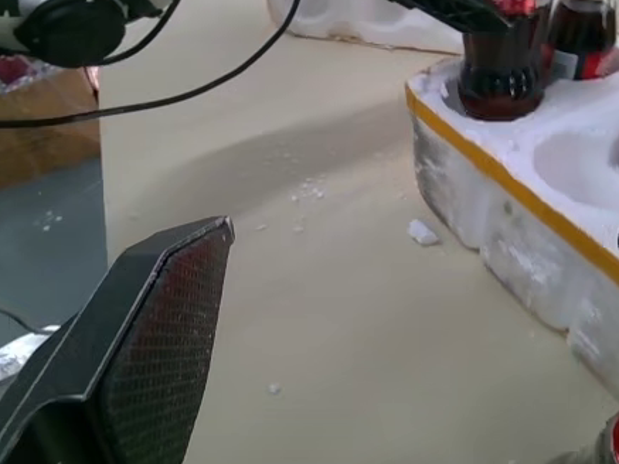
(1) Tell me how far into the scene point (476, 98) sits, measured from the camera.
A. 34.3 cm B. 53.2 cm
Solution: A.
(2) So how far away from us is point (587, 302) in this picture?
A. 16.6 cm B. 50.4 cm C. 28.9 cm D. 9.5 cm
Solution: C.
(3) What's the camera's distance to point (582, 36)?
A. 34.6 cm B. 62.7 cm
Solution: A.
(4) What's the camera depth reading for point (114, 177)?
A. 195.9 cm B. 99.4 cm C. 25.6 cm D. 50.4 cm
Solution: D.
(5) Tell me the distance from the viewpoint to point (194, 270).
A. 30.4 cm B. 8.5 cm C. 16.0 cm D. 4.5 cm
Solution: B.
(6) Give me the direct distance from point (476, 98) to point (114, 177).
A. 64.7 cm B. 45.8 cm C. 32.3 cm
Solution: C.
